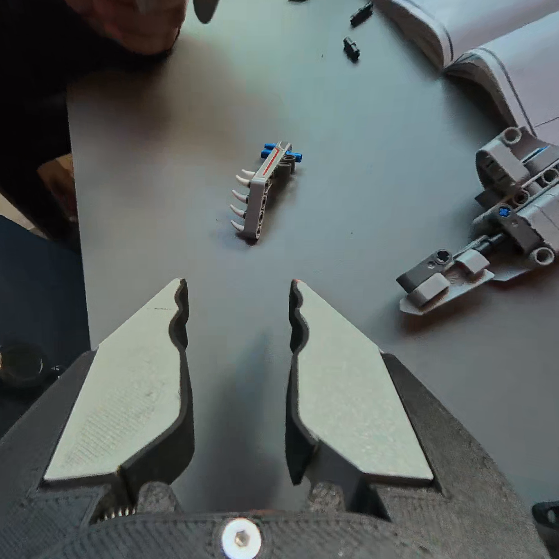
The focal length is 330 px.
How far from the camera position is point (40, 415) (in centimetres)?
6.5

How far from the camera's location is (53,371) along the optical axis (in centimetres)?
19.1

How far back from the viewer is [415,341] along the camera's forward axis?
0.505ft

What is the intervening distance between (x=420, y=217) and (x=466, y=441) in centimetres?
13.1

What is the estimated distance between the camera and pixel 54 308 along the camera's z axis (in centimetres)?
21.9

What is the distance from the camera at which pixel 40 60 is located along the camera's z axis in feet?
0.859

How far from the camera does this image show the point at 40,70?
26.8 centimetres

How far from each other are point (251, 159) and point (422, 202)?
0.101 m

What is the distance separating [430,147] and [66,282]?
0.263m

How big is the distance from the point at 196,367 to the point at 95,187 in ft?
0.503

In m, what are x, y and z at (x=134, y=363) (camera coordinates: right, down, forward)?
(-0.039, 0.023, 0.082)

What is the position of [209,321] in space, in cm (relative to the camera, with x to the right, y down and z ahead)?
(-3.8, 2.3, 17.0)

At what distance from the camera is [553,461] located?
0.129 meters

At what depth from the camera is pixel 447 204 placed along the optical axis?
18.2cm

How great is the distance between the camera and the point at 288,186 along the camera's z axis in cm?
20.1

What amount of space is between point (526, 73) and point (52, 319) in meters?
0.305

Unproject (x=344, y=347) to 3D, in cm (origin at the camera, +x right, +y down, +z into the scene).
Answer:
(1.8, 2.0, 9.7)

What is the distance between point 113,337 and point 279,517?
0.223 ft
